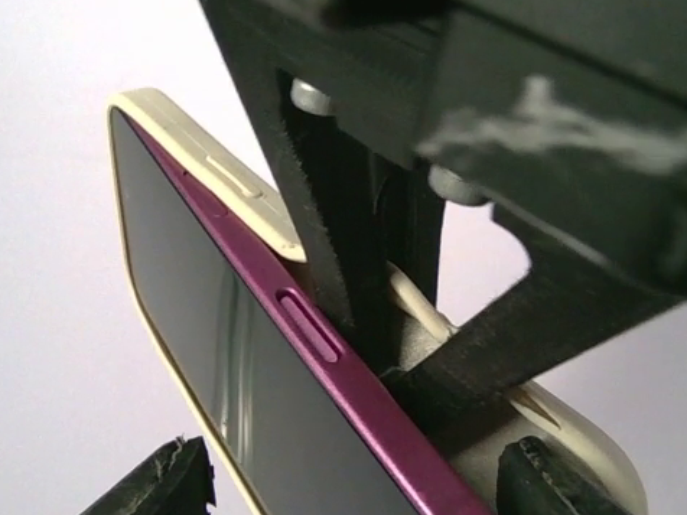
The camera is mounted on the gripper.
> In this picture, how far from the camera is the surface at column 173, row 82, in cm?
about 45.8 cm
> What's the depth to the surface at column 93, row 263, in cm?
about 50.8 cm
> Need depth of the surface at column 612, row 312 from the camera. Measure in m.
about 0.058 m
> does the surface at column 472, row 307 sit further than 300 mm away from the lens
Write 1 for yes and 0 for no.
1
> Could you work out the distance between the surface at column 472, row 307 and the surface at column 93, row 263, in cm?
about 30.5 cm
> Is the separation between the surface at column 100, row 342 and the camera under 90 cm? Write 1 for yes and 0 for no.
1
